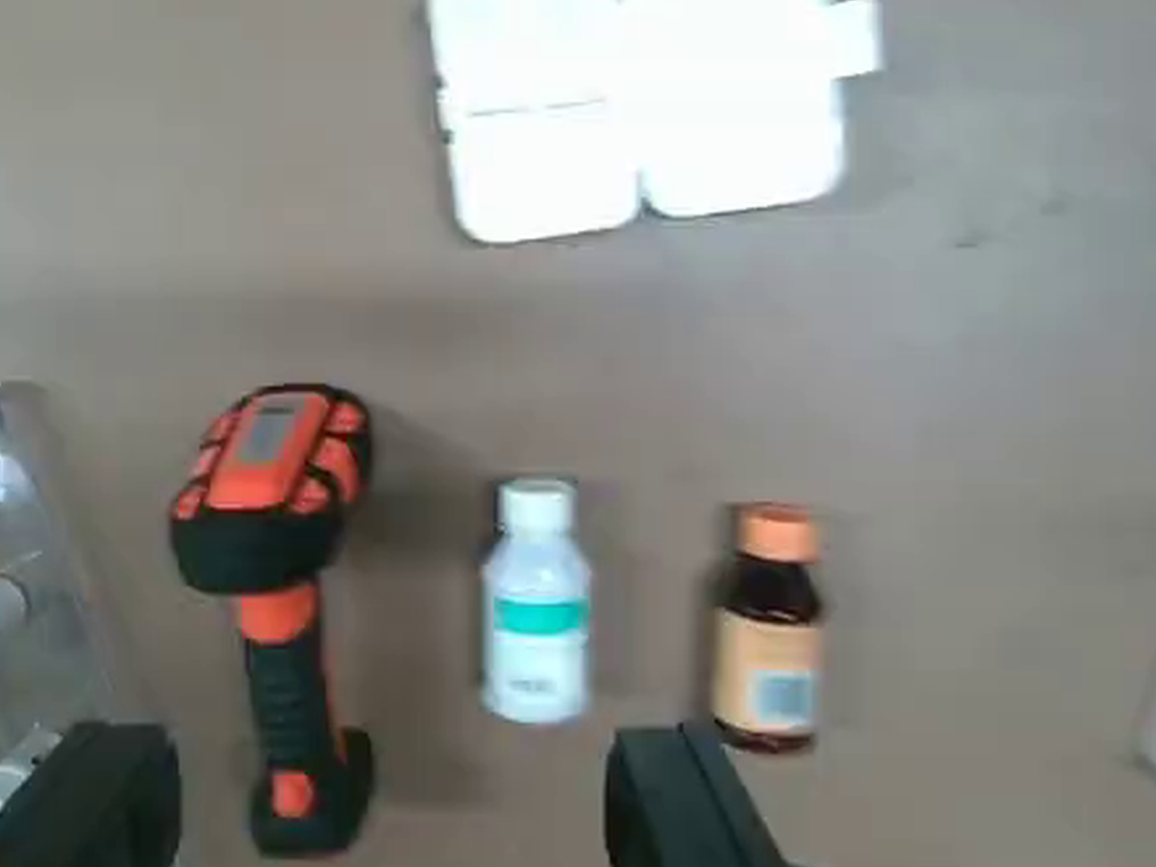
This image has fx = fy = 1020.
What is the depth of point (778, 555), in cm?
41.5
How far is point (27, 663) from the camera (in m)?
0.51
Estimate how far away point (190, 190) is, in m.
0.45
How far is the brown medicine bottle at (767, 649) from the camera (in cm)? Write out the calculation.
True size ≈ 10.1 cm
Edges: (762, 749), (775, 505)
Apparent size = sqrt((775 - 762)^2 + (749 - 505)^2) = 244 px
Distance from the camera = focal length * true size / apparent size = 1020 * 10.1 / 244 = 42.2 cm
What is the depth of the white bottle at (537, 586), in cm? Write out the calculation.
True size ≈ 10.2 cm
Edges: (537, 479), (537, 721)
Apparent size = 721 - 479 = 242 px
Distance from the camera = focal length * true size / apparent size = 1020 * 10.2 / 242 = 43.0 cm
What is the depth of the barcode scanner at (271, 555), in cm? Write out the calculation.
True size ≈ 19.8 cm
Edges: (271, 387), (271, 855)
Apparent size = 855 - 387 = 468 px
Distance from the camera = focal length * true size / apparent size = 1020 * 19.8 / 468 = 43.2 cm
